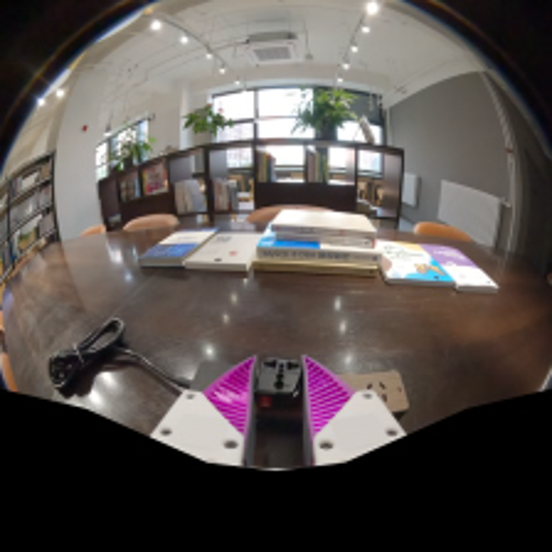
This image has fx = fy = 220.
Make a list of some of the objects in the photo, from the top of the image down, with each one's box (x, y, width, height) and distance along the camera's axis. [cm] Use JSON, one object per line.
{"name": "green potted plant", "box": [291, 89, 66, 51], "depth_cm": 127.6}
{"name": "green potted plant", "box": [182, 104, 52, 32], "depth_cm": 155.4}
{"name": "green potted plant", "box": [111, 133, 44, 37], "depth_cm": 159.1}
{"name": "white radiator", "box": [402, 172, 17, 35], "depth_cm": 390.9}
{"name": "orange chair", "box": [246, 205, 84, 19], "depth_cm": 86.4}
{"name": "book", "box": [271, 209, 106, 30], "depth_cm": 48.6}
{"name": "orange chair", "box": [123, 214, 57, 18], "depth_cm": 97.6}
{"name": "orange chair", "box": [414, 222, 59, 20], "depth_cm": 79.4}
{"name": "book", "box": [256, 227, 126, 37], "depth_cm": 45.1}
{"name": "book", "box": [138, 229, 79, 37], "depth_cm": 55.2}
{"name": "book", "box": [185, 232, 76, 39], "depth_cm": 53.5}
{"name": "book", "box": [276, 232, 101, 17], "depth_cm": 44.1}
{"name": "book", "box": [377, 239, 76, 47], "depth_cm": 47.0}
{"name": "book", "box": [254, 259, 126, 17], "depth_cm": 46.3}

